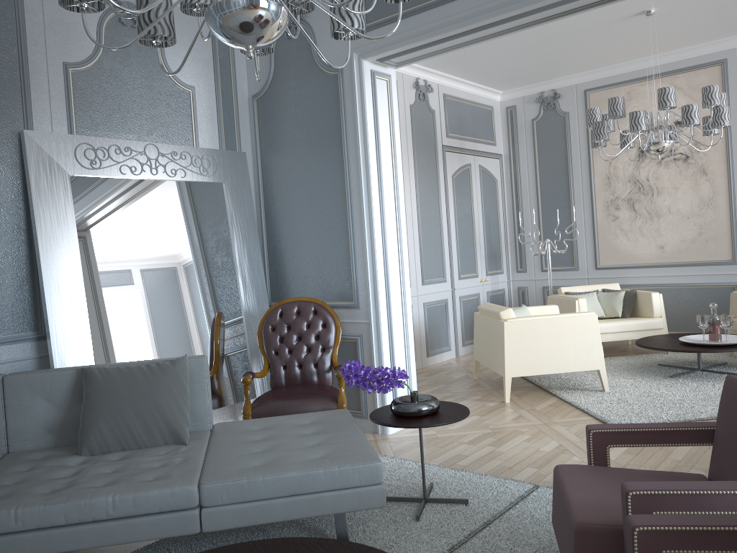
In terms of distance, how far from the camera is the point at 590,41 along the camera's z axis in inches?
215

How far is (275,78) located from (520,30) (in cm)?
161

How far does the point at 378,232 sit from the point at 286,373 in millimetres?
984

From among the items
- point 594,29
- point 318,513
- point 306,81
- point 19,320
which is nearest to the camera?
point 318,513

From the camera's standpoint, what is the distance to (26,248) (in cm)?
319

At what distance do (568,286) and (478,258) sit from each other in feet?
3.22

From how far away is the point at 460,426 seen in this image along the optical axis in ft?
12.5

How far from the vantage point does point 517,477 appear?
9.55 ft

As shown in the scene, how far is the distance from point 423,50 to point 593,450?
96.1 inches

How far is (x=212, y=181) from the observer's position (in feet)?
13.1

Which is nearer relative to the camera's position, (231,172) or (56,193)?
(56,193)

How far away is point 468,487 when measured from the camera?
2.79m

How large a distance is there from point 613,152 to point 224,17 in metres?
5.49

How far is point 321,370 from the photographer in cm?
372

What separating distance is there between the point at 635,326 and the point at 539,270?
157cm

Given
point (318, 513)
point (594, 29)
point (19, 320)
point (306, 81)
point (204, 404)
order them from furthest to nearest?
point (594, 29)
point (306, 81)
point (19, 320)
point (204, 404)
point (318, 513)

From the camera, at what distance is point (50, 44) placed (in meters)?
3.32

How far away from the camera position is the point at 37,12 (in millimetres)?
3280

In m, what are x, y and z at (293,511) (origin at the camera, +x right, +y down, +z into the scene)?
(-0.24, 0.80, 2.07)

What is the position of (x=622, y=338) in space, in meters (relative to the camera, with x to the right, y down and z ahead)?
(2.21, 0.64, 5.53)

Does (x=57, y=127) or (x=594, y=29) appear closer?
(x=57, y=127)

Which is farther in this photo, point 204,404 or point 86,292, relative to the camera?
point 86,292

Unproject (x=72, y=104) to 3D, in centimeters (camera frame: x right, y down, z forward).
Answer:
(-158, -85, 339)
